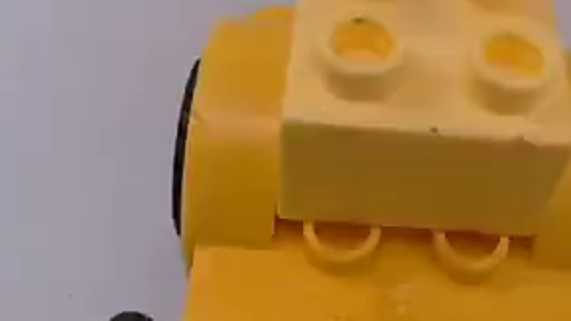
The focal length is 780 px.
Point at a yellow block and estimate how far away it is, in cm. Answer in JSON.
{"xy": [426, 119], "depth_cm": 8.4}
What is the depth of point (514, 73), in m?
0.088
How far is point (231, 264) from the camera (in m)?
0.094
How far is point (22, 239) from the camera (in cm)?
11.4
